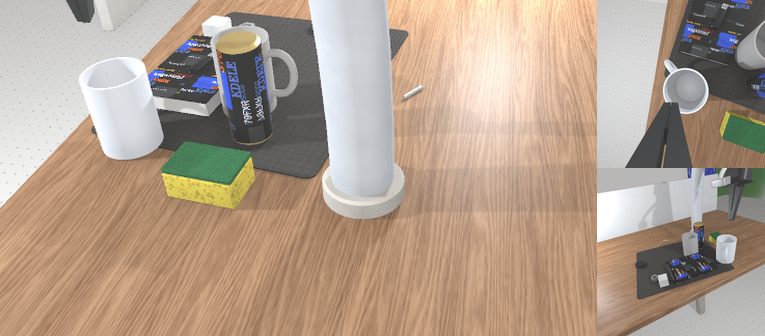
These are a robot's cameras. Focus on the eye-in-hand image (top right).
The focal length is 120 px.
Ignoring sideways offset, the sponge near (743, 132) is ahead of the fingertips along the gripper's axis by 3 in.
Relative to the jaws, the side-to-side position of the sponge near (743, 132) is 6 in to the right.
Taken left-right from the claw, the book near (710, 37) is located 3 in to the right.
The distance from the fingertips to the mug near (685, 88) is 7 in.
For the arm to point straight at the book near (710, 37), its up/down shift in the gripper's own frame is 3 in up.
